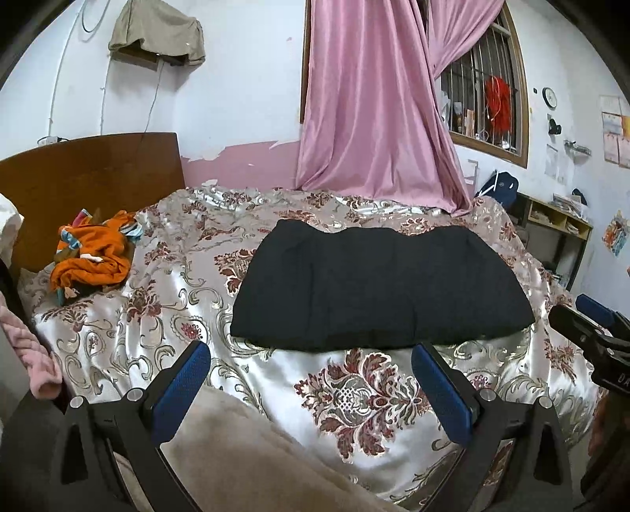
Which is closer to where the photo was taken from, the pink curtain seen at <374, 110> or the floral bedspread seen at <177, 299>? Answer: The floral bedspread
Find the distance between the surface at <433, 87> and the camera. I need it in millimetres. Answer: 961 mm
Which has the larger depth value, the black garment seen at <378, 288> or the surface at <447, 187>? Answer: The surface at <447, 187>
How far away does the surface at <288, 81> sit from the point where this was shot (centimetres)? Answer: 117.7 cm
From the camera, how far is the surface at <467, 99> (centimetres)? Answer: 110.5 cm
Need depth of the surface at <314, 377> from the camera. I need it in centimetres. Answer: 31.5 cm
